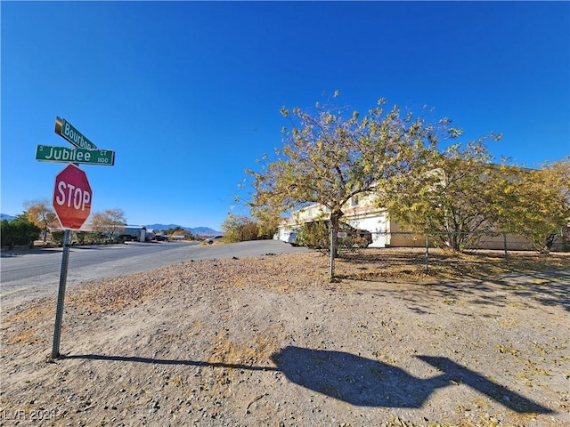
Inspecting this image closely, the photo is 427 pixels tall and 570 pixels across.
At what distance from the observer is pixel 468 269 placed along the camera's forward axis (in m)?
8.16

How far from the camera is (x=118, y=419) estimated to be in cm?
235

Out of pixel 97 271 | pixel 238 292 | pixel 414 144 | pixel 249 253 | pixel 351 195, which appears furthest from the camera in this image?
pixel 249 253

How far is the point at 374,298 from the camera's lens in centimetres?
527

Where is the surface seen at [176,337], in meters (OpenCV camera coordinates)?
(-1.47, 1.69, 3.69)

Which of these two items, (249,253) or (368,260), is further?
(249,253)

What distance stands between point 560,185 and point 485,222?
263 inches

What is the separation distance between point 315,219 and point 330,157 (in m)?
3.27

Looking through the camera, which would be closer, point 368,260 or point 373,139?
point 373,139

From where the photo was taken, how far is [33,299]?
5.71m

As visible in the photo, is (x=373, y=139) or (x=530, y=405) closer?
(x=530, y=405)

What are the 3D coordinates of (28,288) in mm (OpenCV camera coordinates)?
(-6576, 1933, 6961)

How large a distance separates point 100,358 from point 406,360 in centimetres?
366

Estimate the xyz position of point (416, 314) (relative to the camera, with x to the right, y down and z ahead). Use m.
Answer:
(2.22, 1.70, 4.57)

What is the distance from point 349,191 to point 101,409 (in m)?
7.17

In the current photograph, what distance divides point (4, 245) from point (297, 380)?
28.9m

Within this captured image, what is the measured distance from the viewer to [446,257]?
1057cm

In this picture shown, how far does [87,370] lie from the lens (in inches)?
118

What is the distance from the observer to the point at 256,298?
5246mm

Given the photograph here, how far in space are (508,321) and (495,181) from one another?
517 centimetres

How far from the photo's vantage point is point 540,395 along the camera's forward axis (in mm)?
2703

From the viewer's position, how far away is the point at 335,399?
262cm

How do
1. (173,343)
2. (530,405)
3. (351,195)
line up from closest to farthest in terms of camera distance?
(530,405)
(173,343)
(351,195)
